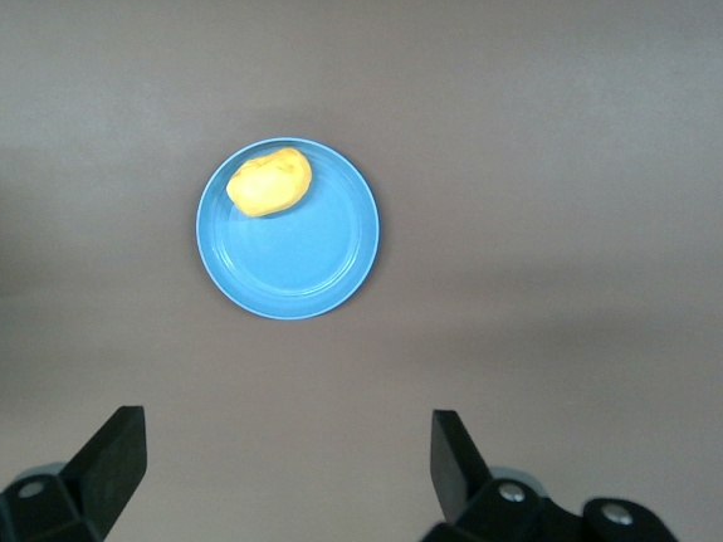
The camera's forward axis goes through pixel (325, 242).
(1) Hey, could you tell me where the potato sits relative to the gripper camera? Give me x, y, z in inches, with the axes defined as x right, y forward, z up.
Solution: (-2.2, 19.6, 2.4)
